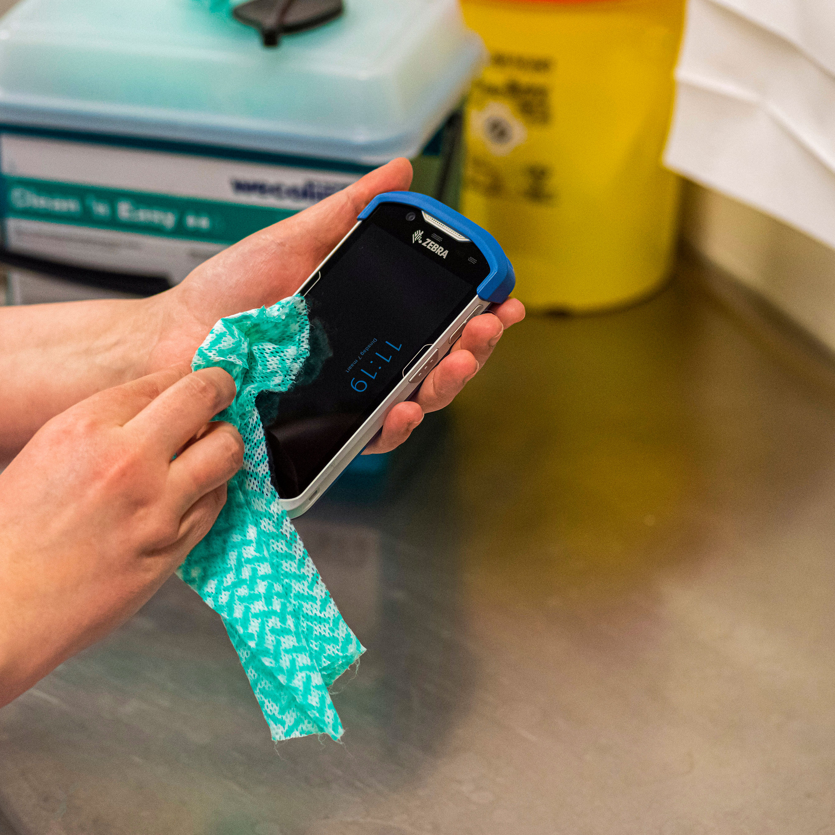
<question>I'm curious how long the handheld mobile computer is.</question>
<answer>About 15.3 centimetres</answer>
<question>I need the width of the handheld mobile computer.</question>
<answer>About 7.0 centimetres</answer>
<question>What distance separates the handheld mobile computer from the camera?</question>
<answer>About 68.0 centimetres</answer>
